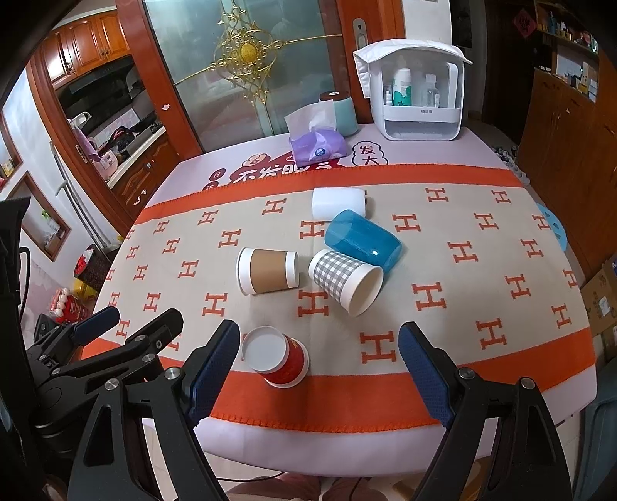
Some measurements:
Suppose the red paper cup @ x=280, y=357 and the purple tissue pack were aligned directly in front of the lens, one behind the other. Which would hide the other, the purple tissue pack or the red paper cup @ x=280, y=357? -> The red paper cup
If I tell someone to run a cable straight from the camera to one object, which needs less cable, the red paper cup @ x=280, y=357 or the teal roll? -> The red paper cup
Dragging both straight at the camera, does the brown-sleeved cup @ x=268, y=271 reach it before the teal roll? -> Yes
